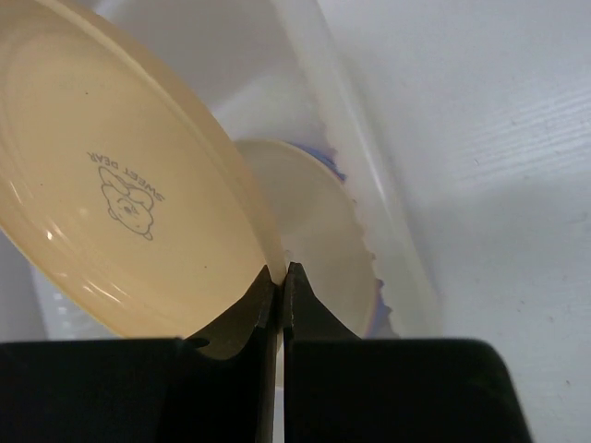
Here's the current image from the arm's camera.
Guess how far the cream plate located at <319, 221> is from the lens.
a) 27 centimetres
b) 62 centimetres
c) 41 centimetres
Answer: a
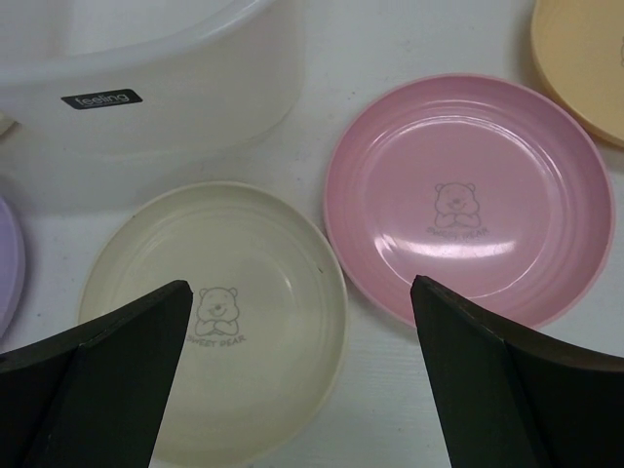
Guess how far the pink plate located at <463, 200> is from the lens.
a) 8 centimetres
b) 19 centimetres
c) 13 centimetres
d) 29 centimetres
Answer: d
